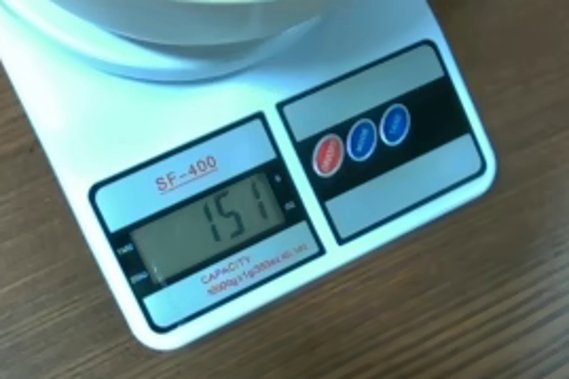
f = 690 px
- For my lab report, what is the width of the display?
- Roughly 2.1 centimeters.
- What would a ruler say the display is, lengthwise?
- Roughly 5.1 centimeters.
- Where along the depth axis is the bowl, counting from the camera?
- Roughly 16.9 centimeters.
